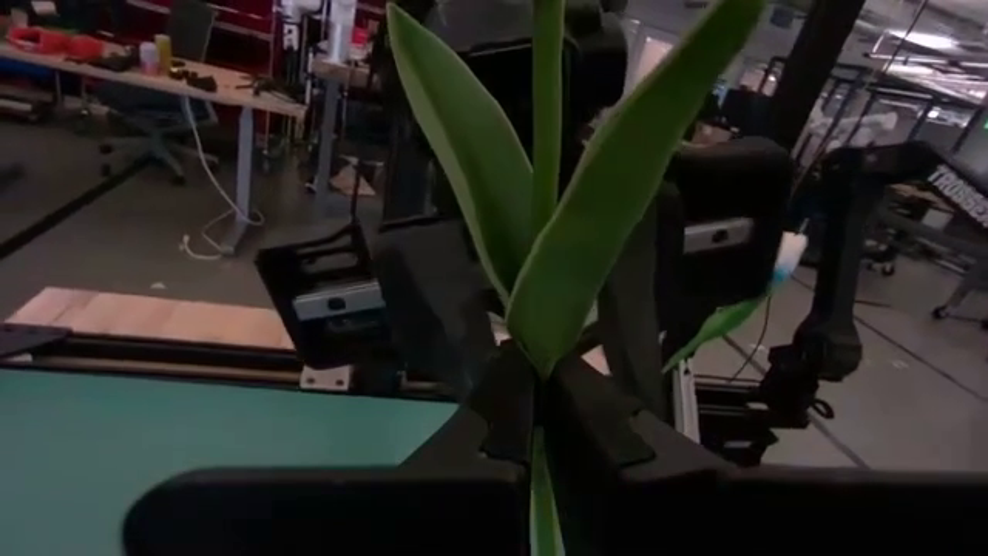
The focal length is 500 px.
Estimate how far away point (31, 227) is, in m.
2.29
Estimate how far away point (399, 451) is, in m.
0.50
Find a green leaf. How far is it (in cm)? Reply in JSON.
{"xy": [460, 118], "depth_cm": 11.0}
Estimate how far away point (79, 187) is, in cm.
276.1
